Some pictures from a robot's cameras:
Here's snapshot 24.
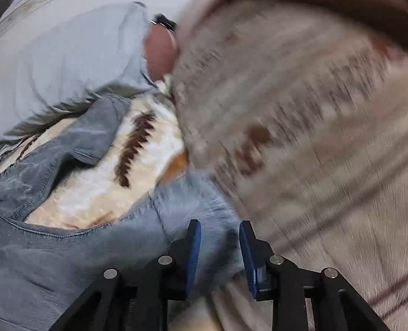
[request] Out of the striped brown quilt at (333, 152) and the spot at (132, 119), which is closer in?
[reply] The striped brown quilt at (333, 152).
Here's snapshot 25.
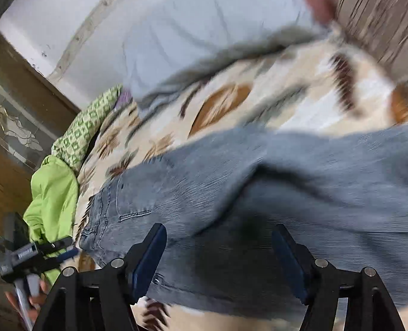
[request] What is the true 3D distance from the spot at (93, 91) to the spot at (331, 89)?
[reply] 1.173 m.
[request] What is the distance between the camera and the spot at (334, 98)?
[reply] 0.228 m.
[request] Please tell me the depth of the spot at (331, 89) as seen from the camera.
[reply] 0.240 m.
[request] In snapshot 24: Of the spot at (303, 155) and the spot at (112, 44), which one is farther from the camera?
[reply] The spot at (112, 44).
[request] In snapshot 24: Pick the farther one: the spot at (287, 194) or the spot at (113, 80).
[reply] The spot at (113, 80).
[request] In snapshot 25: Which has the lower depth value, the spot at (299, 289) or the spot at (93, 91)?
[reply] The spot at (299, 289).
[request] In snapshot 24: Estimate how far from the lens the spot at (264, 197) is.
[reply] 0.153 m.
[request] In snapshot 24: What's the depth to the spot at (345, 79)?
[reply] 0.114 m.
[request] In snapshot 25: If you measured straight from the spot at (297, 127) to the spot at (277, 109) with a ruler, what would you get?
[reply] 0.059 m.
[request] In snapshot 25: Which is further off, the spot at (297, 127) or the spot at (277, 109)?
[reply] The spot at (277, 109).
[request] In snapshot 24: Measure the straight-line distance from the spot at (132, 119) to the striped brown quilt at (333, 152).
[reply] 0.393 m.
